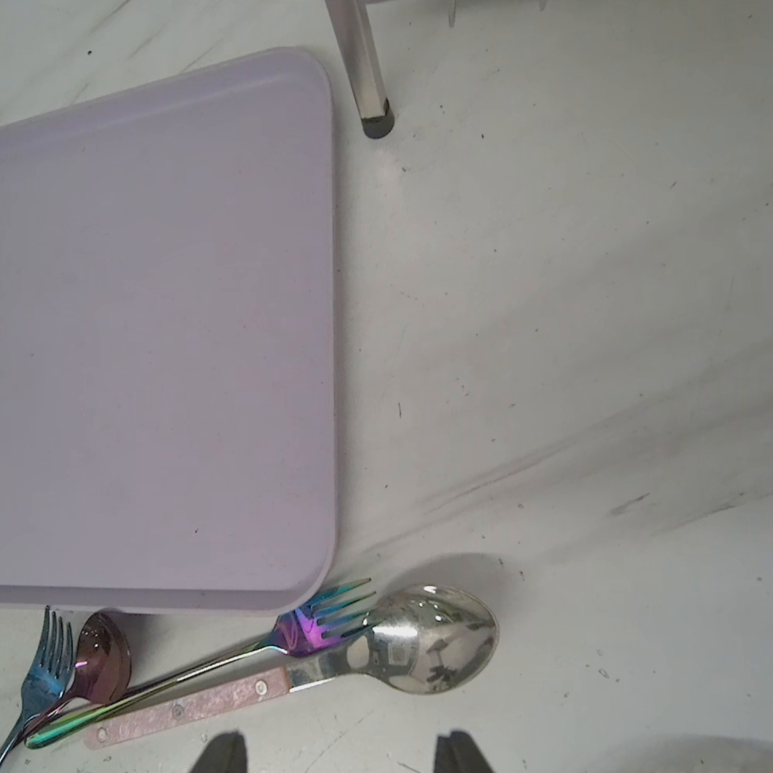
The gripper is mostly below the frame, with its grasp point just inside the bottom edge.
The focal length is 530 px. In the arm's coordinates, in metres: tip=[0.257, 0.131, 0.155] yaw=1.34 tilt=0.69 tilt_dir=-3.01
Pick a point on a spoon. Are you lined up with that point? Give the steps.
Spoon: at (430, 645)
Going straight down, the gripper lands at: (430, 656)
Error right in the picture ≈ 0.000 m
Error up in the picture ≈ 0.003 m
Picture right, in the arm's axes = (cos(yaw), sin(yaw)) = (cos(1.34), sin(1.34)) = (0.229, 0.973)
Picture up, in the arm's axes = (-sin(yaw), cos(yaw)) = (-0.973, 0.229)
Move = error right · picture right + error up · picture up = 0.000 · (0.229, 0.973) + 0.003 · (-0.973, 0.229) = (-0.003, 0.001) m
Goal = tip + move = (0.257, 0.131) + (-0.003, 0.001) = (0.254, 0.132) m
Distance to move = √((-0.003)² + 0.001²) = 0.003 m
Lined up (within 0.02 m)? 0.003 < 0.02, so yes
